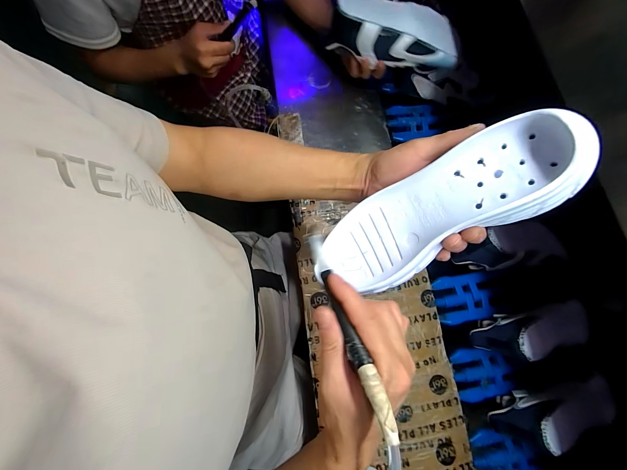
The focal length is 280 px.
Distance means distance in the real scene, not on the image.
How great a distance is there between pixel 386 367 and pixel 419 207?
164mm

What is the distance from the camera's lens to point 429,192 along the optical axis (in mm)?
282

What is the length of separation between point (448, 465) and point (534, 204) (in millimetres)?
475

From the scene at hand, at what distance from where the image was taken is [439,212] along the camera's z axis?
0.274 metres

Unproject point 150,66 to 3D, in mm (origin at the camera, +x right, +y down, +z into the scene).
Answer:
(-358, -369, 605)

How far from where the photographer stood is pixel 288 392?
59.0 centimetres

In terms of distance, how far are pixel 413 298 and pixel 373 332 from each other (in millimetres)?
350

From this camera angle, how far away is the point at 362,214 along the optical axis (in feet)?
1.042

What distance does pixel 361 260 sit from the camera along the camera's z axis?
0.315 metres

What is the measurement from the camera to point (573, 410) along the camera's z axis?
1.470 ft

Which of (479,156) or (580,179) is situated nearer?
(580,179)

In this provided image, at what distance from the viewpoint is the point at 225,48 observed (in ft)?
1.686

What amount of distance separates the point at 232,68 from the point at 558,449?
1.091m

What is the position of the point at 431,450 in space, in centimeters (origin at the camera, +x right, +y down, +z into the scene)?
(19.7, 36.0, 46.0)

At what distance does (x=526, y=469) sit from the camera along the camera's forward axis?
499 millimetres

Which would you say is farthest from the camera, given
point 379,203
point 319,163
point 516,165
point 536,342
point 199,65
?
point 199,65

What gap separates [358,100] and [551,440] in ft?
2.294

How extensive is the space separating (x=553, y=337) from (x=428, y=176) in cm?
42.9

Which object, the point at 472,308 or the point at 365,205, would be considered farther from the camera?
the point at 472,308

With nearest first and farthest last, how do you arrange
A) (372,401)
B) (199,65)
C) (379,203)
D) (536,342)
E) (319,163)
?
(372,401)
(379,203)
(319,163)
(536,342)
(199,65)

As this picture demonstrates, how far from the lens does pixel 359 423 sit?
0.206 meters

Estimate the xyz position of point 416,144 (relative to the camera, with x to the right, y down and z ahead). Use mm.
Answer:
(107, -95, 288)

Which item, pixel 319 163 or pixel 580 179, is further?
pixel 319 163
